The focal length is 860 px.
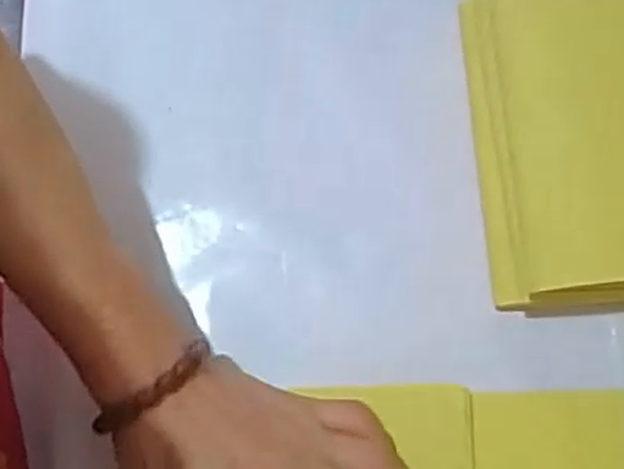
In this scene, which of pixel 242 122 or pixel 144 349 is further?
pixel 242 122

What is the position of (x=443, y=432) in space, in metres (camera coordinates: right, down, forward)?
(0.058, 0.088, 0.385)

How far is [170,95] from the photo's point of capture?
0.464m

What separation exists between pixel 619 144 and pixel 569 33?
5.9 centimetres

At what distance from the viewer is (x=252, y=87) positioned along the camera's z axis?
0.462 meters

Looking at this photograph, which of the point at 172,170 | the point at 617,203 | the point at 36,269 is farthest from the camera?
the point at 172,170

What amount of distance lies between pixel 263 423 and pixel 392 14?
0.235 metres

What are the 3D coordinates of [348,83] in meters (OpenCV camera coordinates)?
(0.019, -0.080, 0.460)

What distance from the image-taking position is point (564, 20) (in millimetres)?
408

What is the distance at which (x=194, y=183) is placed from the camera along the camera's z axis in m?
0.447

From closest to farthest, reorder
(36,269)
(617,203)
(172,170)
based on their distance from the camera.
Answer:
(36,269), (617,203), (172,170)

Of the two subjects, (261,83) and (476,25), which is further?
(261,83)

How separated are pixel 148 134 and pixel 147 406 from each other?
17.3 cm

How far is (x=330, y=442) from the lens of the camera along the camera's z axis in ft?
1.159

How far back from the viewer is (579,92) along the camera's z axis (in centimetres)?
40.1

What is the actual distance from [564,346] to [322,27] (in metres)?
0.207

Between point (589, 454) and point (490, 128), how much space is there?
15.4cm

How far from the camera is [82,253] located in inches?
13.04

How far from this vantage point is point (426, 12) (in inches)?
18.23

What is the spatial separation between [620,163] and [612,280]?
0.179 feet

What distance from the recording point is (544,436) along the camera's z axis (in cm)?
38.6

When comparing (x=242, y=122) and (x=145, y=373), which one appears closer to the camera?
(x=145, y=373)

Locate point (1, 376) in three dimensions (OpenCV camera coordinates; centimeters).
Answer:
(-14.5, 6.6, 40.2)
